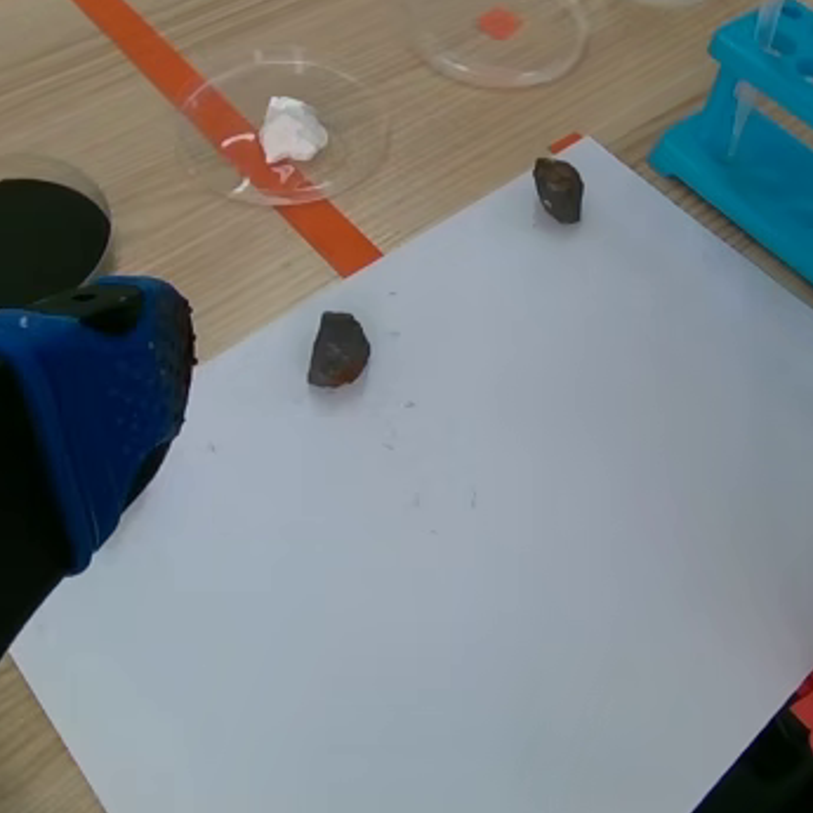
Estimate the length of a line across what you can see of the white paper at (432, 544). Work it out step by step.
Real size ≈ 20.9 cm
Endpoints: (216, 361), (713, 781)
Size in pixels = sqrt((713 - 216)^2 + (781 - 361)^2) = 651 px
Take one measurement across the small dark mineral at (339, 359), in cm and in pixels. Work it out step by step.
Real size ≈ 2.6 cm
Endpoints: (334, 387), (348, 315)
Size in pixels = sqrt((348 - 334)^2 + (387 - 315)^2) = 73 px
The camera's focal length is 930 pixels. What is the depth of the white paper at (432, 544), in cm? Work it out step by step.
Depth = focal length * real size / size in pixels = 930 * 20.9 / 651 = 29.9 cm
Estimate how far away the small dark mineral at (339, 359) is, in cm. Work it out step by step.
Depth = focal length * real size / size in pixels = 930 * 2.6 / 73 = 33.1 cm
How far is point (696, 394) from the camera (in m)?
0.34
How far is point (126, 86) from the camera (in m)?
0.41
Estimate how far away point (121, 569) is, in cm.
28.1
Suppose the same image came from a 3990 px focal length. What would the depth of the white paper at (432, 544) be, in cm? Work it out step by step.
Depth = focal length * real size / size in pixels = 3990 * 20.9 / 651 = 128.1 cm
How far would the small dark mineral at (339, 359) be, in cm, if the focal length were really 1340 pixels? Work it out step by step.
Depth = focal length * real size / size in pixels = 1340 * 2.6 / 73 = 47.7 cm
